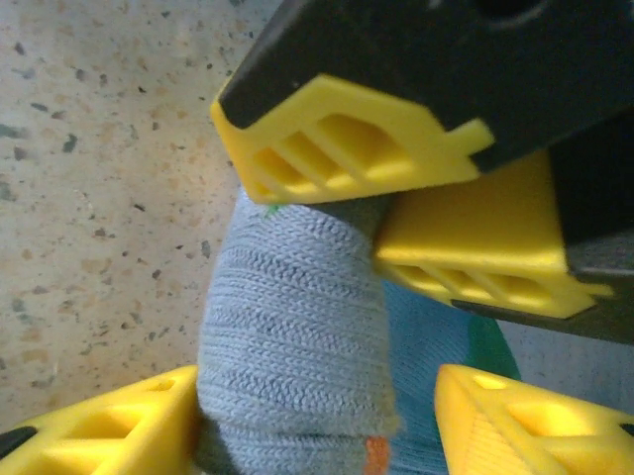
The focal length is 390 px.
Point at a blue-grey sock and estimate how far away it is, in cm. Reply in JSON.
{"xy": [295, 391], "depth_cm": 7.0}
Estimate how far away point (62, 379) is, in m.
0.08
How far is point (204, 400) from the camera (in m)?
0.07
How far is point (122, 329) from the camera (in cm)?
8.9
